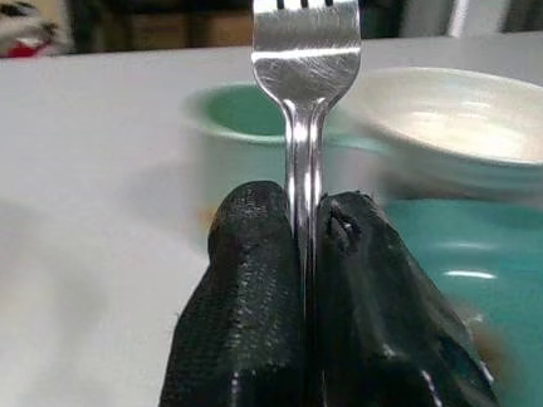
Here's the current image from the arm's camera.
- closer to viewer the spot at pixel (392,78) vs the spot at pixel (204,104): spot at pixel (204,104)
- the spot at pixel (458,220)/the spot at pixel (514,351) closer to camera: spot at pixel (514,351)
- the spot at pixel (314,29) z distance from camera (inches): 4.6
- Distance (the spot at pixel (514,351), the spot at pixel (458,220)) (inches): 2.9
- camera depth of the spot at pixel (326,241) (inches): 3.1
